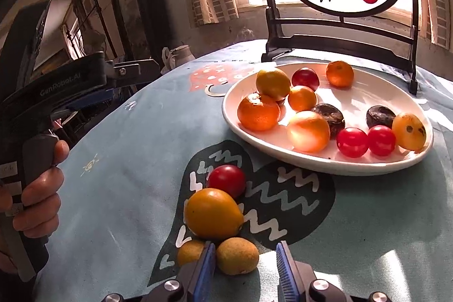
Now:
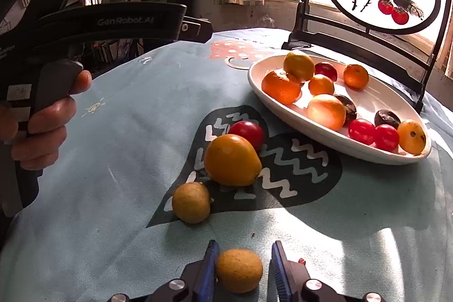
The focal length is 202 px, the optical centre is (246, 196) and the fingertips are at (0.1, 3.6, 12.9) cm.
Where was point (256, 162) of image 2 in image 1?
[236, 213]
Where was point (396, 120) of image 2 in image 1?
[390, 115]
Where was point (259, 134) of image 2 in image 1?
[240, 176]
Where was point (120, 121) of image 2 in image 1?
[113, 180]
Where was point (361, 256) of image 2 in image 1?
[362, 289]
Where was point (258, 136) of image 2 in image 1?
[239, 177]
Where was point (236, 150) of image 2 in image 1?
[214, 205]
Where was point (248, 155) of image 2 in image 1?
[227, 206]
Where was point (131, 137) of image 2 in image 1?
[125, 195]
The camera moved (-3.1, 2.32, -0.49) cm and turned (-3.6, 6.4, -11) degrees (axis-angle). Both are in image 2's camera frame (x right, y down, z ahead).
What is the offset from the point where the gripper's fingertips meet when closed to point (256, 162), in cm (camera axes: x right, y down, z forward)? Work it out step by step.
Same point in image 1: (236, 213)
Lens distortion: small
Corrected for the turn = (236, 213) rotated by (3.6, -6.4, 11) degrees = (211, 196)
Parallax in x = 211 - 256 = -45 px
Pixels from centre = 211 - 246 = -35 px
Depth = (focal length × move right - pixels from centre × move ahead) / parallax = (202 × (-3.1) - (-35) × (-0.49)) / (-45) = (-626.2 - 17.15) / (-45) = -643.35 / (-45) = 14.3 cm
Right of the camera = (x - centre x) × depth / focal length = (256 - 246) × 14.3 / 202 = 0.7 cm
Down from the camera = (y - centre y) × depth / focal length = (162 - 196) × 14.3 / 202 = -2.4 cm
Offset = (right, down, depth) - fingertips = (0.7, -2.4, 14.3) - (0.1, 3.6, 12.9) = (0.6, -6.0, 1.4) cm
If I closed now, would that point be between the fingertips? no
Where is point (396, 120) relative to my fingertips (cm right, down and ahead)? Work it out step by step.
Same point in image 1: (390, 115)
Lens distortion: too large to triangulate
Depth ≈ 18.5 cm
Right of the camera ≈ 18.5 cm
Down from the camera ≈ -9.4 cm
Offset = (right, down, depth) - fingertips = (18.5, -9.4, 18.5) - (0.1, 3.6, 12.9) = (18.4, -13.0, 5.6) cm
If I closed now, would that point be between the fingertips? no
